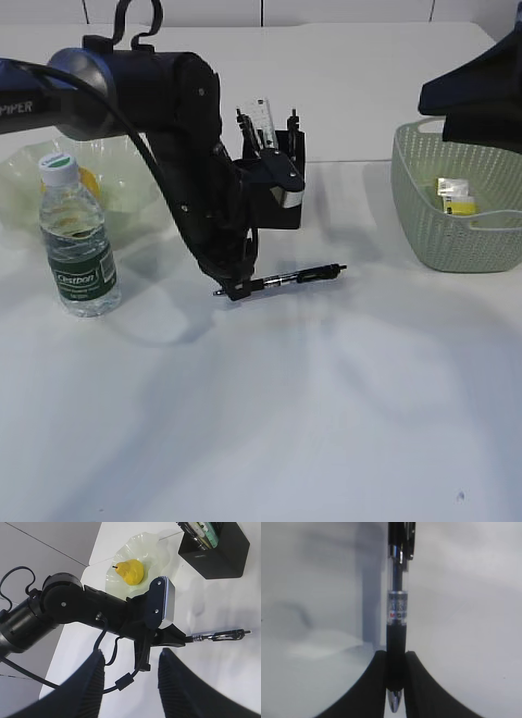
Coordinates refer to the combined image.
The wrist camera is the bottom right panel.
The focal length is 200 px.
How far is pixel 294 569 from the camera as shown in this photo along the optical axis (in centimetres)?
13.5

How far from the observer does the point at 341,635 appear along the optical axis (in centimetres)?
14.3

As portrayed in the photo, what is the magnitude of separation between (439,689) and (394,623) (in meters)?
0.039

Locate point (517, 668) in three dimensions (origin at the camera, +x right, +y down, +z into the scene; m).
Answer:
(0.096, 0.042, 0.155)

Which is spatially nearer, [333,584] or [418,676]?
[418,676]

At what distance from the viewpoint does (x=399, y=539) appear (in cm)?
9.7

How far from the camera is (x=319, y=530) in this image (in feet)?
0.434

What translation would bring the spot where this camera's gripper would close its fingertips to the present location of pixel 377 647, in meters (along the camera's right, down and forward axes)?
(-0.013, -0.007, 0.025)

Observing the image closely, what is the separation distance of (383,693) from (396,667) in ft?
0.053

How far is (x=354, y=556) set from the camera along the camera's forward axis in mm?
136

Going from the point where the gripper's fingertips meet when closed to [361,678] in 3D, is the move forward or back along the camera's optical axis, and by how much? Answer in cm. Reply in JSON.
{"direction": "back", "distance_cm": 3.2}

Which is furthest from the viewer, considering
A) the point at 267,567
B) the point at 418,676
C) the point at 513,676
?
the point at 513,676

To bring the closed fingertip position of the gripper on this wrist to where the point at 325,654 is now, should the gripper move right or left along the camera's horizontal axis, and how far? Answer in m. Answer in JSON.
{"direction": "left", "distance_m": 0.050}

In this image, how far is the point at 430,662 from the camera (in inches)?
5.91

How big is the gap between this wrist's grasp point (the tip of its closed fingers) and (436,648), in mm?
42

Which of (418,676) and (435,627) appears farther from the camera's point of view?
(435,627)

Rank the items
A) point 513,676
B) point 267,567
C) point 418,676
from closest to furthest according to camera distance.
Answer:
point 418,676
point 267,567
point 513,676

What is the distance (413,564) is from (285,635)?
102 millimetres

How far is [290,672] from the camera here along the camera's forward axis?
0.145 meters

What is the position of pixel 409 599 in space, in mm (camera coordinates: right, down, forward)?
(13, -10, 142)

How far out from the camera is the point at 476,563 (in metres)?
0.142

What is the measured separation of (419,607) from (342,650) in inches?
2.49

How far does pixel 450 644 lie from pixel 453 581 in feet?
0.151

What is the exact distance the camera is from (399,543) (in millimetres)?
97

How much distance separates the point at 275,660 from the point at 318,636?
1.37 inches

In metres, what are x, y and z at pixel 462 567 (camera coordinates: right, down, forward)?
(0.049, -0.032, 0.141)
